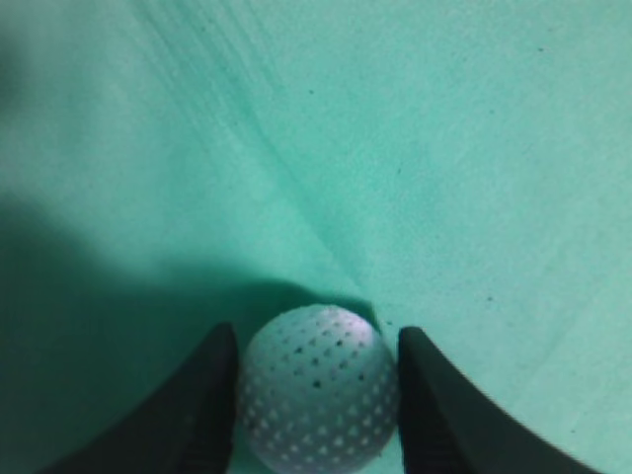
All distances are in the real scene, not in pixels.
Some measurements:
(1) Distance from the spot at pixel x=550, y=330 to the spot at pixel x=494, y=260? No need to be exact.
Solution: around 26 mm
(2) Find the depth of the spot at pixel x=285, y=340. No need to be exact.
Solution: around 108 mm
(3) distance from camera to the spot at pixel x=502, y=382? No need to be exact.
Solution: around 140 mm
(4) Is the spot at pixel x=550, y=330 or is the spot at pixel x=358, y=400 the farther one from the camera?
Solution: the spot at pixel x=550, y=330
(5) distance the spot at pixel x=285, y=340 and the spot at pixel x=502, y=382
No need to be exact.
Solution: around 71 mm
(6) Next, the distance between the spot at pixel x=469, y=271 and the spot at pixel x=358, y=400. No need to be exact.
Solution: around 55 mm
